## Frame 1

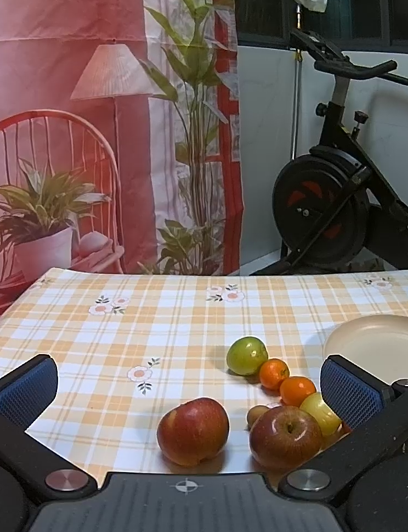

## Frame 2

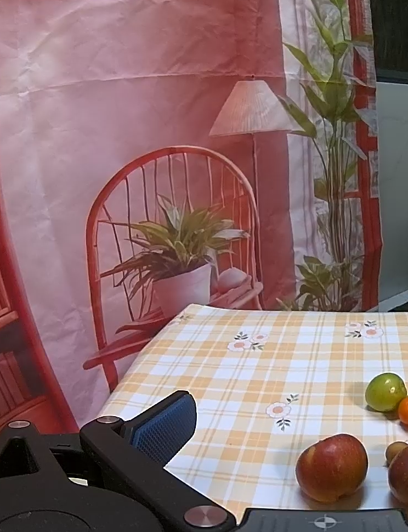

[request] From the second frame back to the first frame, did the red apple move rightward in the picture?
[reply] No
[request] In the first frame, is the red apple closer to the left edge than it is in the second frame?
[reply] Yes
